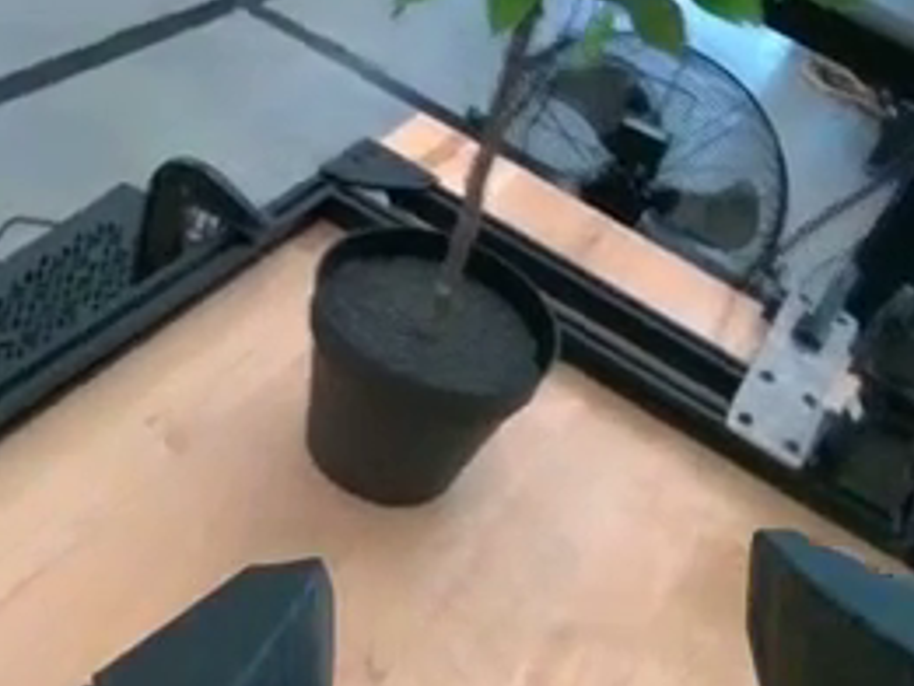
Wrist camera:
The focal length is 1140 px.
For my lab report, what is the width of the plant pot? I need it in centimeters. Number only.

10.8

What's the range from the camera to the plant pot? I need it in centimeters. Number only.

50.4

